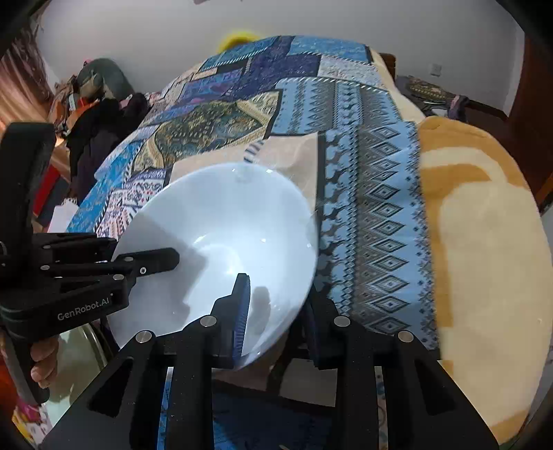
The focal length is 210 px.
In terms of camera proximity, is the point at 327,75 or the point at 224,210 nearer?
the point at 224,210

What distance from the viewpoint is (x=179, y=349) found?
0.197 feet

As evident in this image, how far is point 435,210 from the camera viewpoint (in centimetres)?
11.5

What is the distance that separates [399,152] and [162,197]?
0.631 ft

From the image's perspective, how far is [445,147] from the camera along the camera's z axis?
0.386 feet

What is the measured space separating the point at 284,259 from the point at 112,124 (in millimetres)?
766

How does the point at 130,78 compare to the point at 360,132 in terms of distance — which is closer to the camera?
the point at 360,132

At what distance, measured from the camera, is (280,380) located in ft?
0.30

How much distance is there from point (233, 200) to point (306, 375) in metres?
0.13

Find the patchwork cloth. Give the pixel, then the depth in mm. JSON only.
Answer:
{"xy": [311, 103], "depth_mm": 269}

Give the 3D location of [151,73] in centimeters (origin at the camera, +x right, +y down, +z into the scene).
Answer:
(-84.2, -110.5, 103.0)

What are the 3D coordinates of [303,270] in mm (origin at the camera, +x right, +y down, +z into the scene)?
(16, 20, 102)

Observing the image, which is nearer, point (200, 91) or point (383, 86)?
point (383, 86)

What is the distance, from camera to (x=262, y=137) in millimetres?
266

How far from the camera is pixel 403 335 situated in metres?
0.06

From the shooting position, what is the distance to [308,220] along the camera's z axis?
10.9cm

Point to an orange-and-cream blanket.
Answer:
[484,242]

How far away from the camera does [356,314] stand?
11.0cm

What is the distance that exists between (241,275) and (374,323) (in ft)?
0.27
